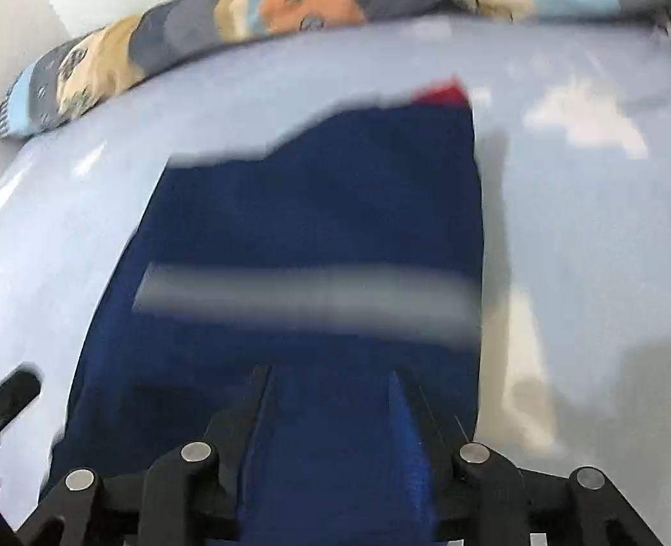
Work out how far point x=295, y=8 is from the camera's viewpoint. about 54.9 cm
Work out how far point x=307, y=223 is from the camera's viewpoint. about 25.4 cm
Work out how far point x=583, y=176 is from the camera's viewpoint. about 27.2 cm
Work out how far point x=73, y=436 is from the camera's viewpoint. about 21.4 cm
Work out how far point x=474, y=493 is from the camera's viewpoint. about 6.5 cm
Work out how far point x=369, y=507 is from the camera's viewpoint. about 16.5 cm
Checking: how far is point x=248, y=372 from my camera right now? about 21.3 cm
